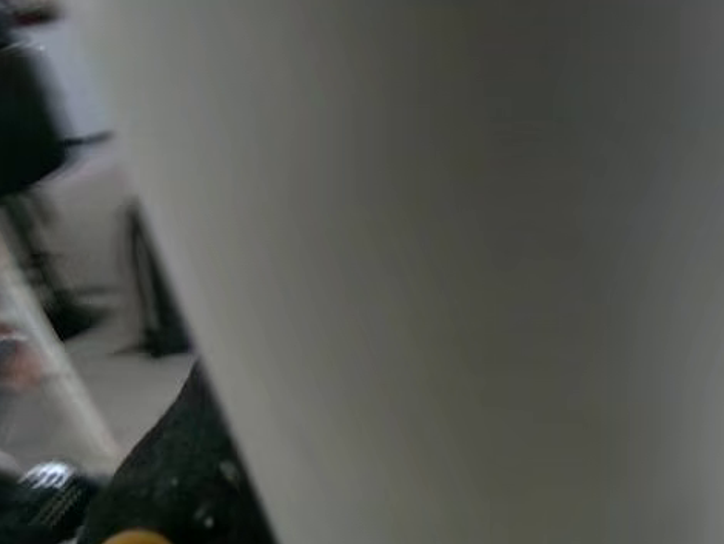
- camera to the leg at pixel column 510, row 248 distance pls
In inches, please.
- Roughly 1.8 inches from the viewpoint.
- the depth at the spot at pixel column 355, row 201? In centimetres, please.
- Maybe 4.8 centimetres.
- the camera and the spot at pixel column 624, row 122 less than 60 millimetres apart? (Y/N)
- Y
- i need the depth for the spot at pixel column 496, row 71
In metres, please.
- Looks like 0.042 metres.
